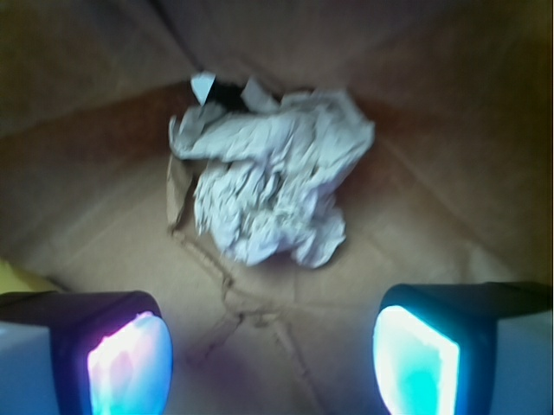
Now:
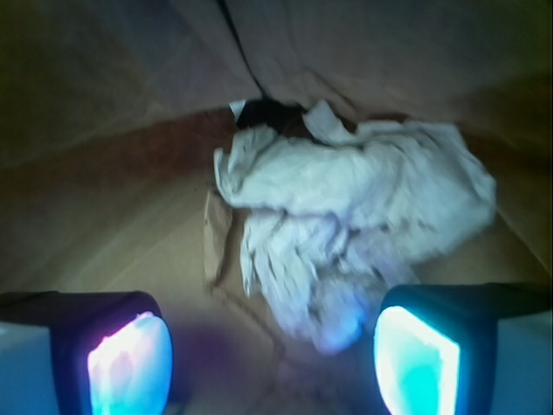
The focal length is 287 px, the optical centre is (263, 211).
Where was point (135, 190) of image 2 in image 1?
[116, 165]
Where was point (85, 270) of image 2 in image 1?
[71, 230]
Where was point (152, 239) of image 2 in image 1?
[129, 203]
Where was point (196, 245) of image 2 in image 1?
[164, 207]
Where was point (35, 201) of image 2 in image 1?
[34, 170]
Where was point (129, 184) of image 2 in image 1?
[111, 160]
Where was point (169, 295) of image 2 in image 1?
[140, 245]
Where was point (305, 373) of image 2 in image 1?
[250, 301]
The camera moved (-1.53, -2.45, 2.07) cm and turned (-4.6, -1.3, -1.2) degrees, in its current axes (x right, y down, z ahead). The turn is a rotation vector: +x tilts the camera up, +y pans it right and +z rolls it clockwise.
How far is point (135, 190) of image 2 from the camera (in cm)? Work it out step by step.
Same point in image 1: (116, 165)
Lens distortion: small
Corrected for the turn = (116, 165) rotated by (4.6, 1.3, 1.2) degrees = (123, 139)
Shift in y = 139 - 190 = -51 px
Pixels from centre = 139 - 211 = -72 px
Depth = (focal length * move down - pixels from centre * move ahead) / shift = (287 * (-2.45) - (-72) * 2.07) / (-51) = (-703.15 - (-149.04)) / (-51) = -554.11 / (-51) = 10.9 cm
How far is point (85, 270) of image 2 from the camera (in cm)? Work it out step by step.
Same point in image 1: (71, 230)
Lens distortion: too large to triangulate
Depth by eye ≈ 10.0 cm
